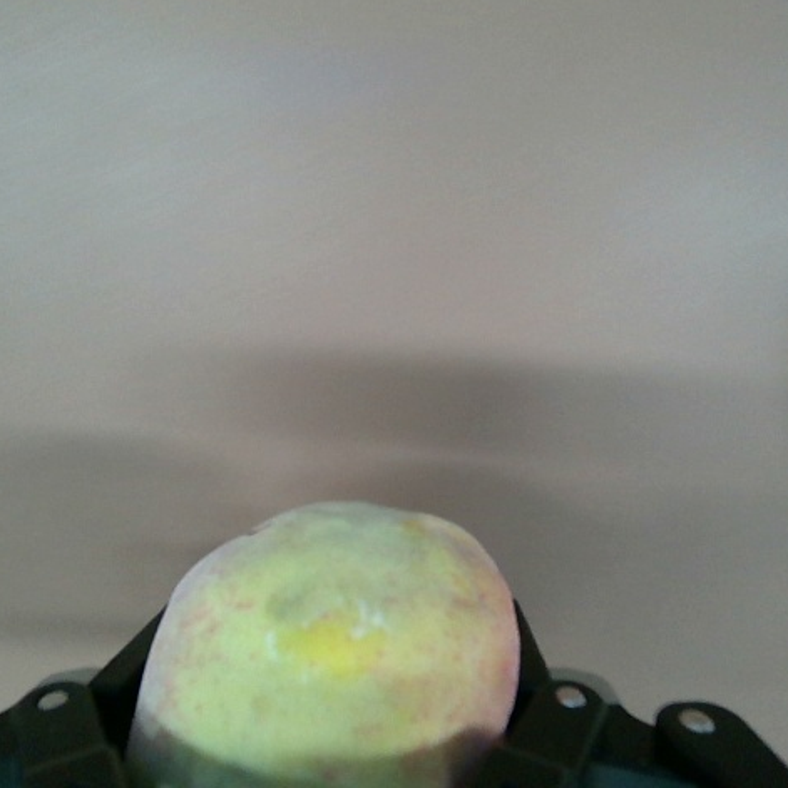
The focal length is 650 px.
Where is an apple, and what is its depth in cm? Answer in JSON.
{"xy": [338, 646], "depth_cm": 11.1}
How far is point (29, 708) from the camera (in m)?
0.110
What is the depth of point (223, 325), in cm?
21.6
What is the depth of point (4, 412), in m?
0.214
